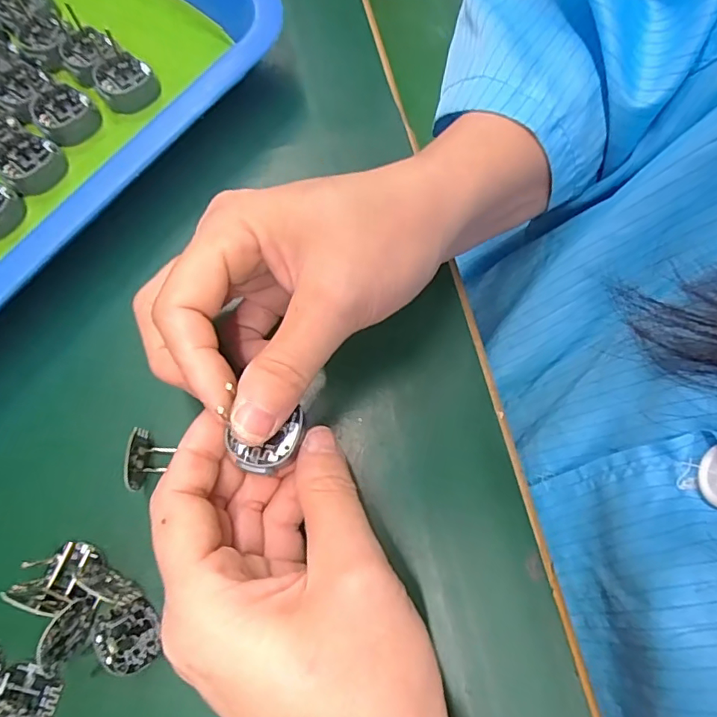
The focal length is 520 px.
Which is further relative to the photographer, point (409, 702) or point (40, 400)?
point (40, 400)

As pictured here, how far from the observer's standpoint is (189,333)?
0.533ft

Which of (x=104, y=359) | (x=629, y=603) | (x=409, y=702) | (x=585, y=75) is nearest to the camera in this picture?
(x=409, y=702)

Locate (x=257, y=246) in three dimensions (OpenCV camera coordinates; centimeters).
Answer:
(-3.3, -3.6, 16.9)

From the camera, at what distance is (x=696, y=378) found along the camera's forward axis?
168mm

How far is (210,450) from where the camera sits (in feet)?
0.56

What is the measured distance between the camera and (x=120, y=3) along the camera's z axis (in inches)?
11.47

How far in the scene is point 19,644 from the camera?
0.646 feet

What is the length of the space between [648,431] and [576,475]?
0.133 ft

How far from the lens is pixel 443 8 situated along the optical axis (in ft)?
4.27

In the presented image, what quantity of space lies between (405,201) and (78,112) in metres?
0.19

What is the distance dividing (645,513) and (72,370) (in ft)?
0.76

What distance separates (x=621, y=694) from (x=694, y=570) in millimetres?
78

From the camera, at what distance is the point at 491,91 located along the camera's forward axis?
8.01 inches

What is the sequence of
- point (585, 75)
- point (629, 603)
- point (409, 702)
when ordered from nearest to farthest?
1. point (409, 702)
2. point (629, 603)
3. point (585, 75)

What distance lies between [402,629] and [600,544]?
4.01 inches

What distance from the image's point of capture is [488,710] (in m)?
0.19

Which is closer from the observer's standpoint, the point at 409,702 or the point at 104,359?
the point at 409,702

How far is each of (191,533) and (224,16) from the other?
0.835 ft

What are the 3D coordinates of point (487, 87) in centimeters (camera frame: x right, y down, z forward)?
(5.1, -10.6, 20.5)

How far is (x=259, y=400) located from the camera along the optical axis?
0.532 ft

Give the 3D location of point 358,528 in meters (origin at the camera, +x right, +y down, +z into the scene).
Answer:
(0.000, 0.050, 0.154)
